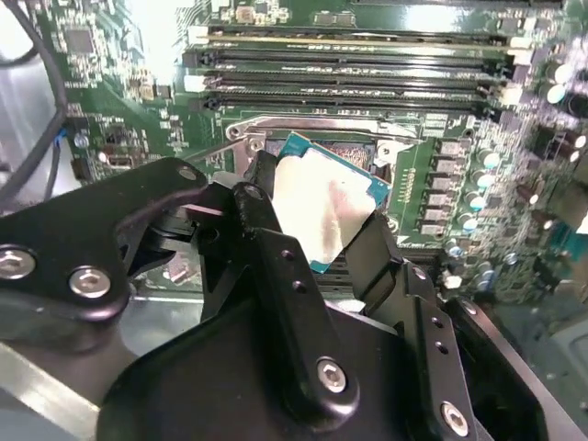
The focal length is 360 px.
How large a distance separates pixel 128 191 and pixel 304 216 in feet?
0.247

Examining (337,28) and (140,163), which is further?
(140,163)

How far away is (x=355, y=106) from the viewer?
0.617ft

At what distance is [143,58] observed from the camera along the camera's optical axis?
18.2 cm

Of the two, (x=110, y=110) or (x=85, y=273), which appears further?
(x=110, y=110)

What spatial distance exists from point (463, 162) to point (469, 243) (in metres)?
0.058

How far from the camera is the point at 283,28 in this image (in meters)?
0.172

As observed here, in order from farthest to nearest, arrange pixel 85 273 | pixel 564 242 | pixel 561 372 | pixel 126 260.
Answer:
pixel 564 242 > pixel 561 372 > pixel 126 260 > pixel 85 273

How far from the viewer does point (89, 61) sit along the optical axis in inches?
7.23

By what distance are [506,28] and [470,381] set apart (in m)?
0.159

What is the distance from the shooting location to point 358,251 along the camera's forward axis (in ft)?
0.482

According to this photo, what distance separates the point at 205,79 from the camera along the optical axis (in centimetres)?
17.2

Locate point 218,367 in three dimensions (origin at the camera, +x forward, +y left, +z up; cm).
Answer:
(6.1, 1.3, -2.5)

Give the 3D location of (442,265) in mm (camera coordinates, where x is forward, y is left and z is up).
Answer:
(226, -93, -30)

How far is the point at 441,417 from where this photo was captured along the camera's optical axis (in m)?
0.066

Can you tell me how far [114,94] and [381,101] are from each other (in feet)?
0.463

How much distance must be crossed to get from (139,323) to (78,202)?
0.625 feet

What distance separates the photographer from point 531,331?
228 millimetres

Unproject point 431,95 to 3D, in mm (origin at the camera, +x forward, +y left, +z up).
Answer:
(186, -71, 63)

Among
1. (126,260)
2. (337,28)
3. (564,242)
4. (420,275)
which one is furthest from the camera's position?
(564,242)

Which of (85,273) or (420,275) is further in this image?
(420,275)

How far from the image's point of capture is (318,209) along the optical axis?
5.62 inches
